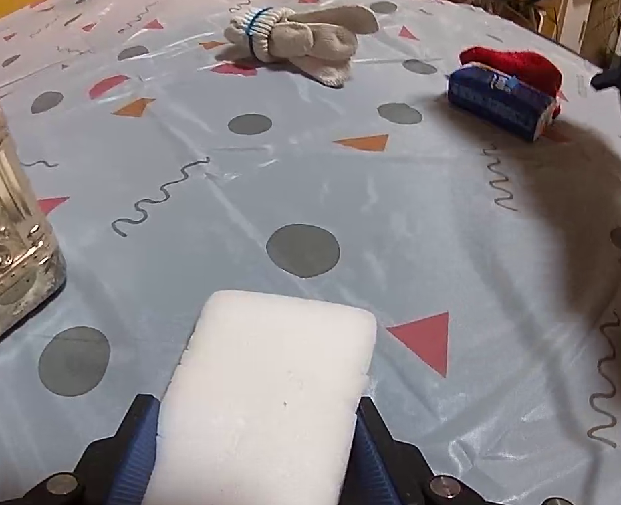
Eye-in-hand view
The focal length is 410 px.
In this photo, of pixel [253, 23] and pixel [68, 441], the one closer to the camera is pixel [68, 441].
Pixel [431, 411] has a depth from the camera of 4.9 inches.
The range from the camera to pixel [266, 116] is 10.1 inches.
From the lens, pixel [155, 41] is about 14.2 inches away.
The range from the camera to pixel [275, 326] is 4.8 inches.
The estimated depth of pixel [461, 390] from the camera is 5.1 inches.
The 3D distance between pixel [68, 441] and pixel [461, 390] comes to 5.3 inches.
